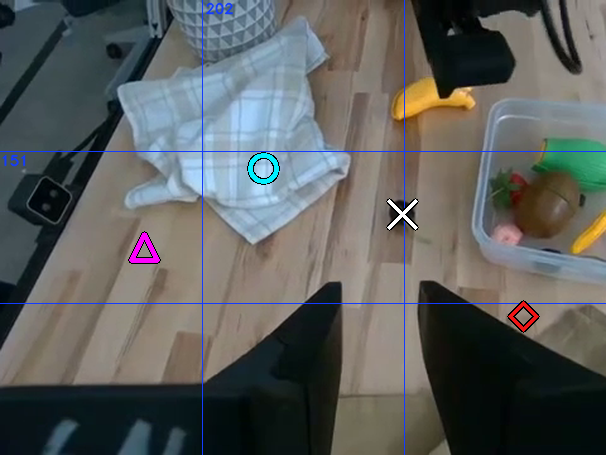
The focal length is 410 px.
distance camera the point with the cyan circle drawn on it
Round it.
around 44 centimeters

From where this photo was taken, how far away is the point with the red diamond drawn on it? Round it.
around 35 centimeters

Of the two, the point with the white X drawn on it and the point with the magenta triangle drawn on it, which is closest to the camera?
the point with the white X drawn on it

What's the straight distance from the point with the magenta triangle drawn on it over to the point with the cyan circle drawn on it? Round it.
around 16 centimeters

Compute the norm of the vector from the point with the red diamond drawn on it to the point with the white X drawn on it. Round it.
around 15 centimeters

